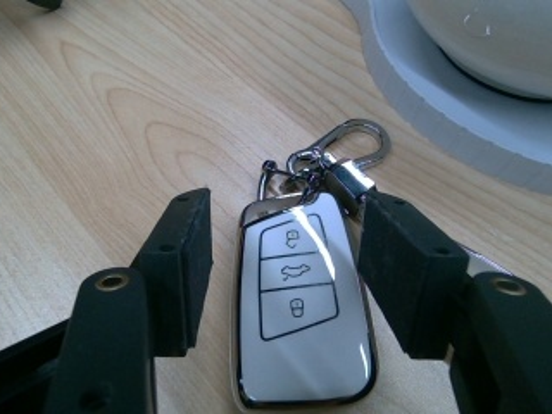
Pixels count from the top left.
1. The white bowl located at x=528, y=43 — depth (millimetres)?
It's about 111 millimetres away.
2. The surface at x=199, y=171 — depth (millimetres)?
It's about 147 millimetres away.
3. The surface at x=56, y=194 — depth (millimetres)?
It's about 140 millimetres away.
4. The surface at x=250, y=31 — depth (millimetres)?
It's about 189 millimetres away.
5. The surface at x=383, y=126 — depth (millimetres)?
It's about 161 millimetres away.
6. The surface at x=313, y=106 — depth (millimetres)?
It's about 165 millimetres away.
